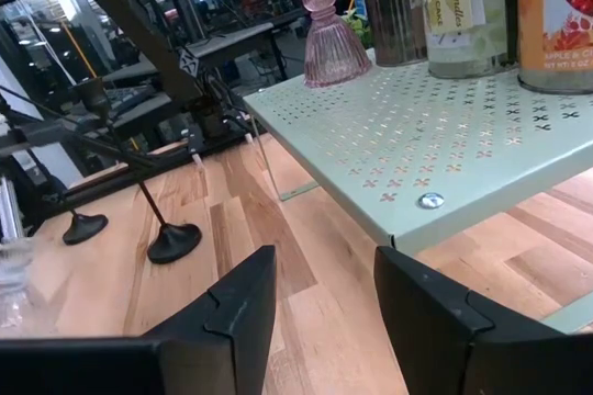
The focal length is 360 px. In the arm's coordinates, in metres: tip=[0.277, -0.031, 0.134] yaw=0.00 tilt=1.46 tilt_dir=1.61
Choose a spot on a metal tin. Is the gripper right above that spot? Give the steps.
Metal tin: pixel (394, 15)
Spot straight below the gripper: below the picture
Gap right in the picture ≈ 0.088 m
Gap up in the picture ≈ 0.251 m
Picture right, in the arm's axes = (cos(yaw), sin(yaw)) = (cos(0.00), sin(0.00)) = (1.000, 0.000)
Picture up, in the arm's axes = (-sin(yaw), cos(yaw)) = (0.000, 1.000)
Move = gap right × picture right + gap up × picture up = 0.088 × (1.000, 0.000) + 0.251 × (0.000, 1.000) = (0.088, 0.251) m
New position = tip + move = (0.277, -0.031) + (0.088, 0.251) = (0.365, 0.220) m
Distance to move = √(0.088² + 0.251²) = 0.266 m
Lined up (within 0.02 m)? 0.266 ≥ 0.02, so no
